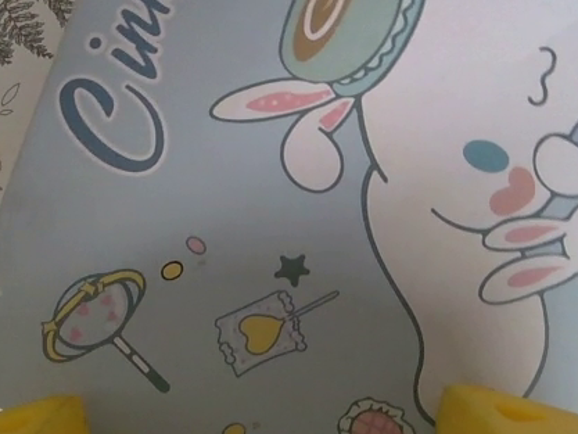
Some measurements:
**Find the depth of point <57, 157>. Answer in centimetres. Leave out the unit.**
9.8

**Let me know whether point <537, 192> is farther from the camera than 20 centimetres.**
No

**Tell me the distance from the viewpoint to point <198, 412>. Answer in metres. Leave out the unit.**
0.097

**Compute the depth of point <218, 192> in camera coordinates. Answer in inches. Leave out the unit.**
3.9

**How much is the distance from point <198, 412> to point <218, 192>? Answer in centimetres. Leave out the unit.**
4.0

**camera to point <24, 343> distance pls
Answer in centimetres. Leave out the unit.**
9.7

